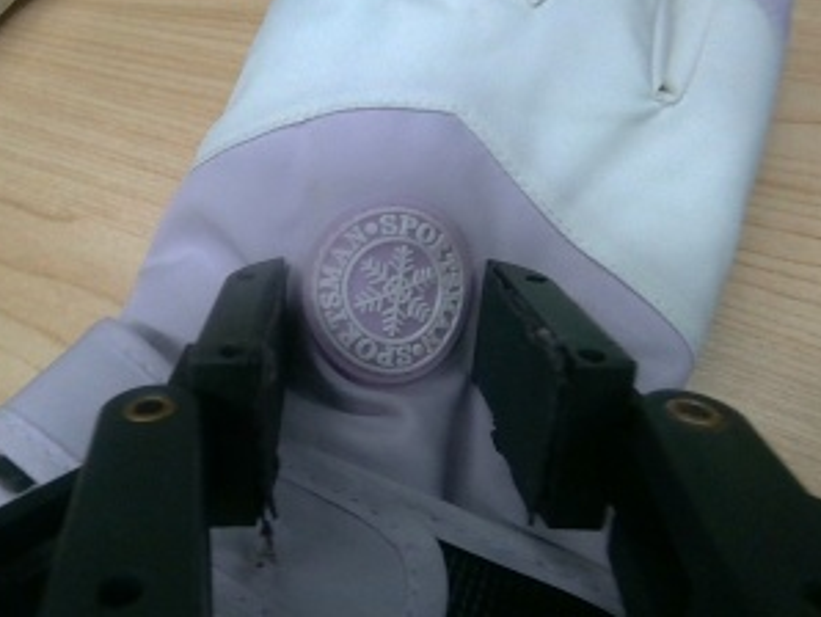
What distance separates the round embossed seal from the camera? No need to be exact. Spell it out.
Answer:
Nine centimetres
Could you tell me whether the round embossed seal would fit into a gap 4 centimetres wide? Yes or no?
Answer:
Yes
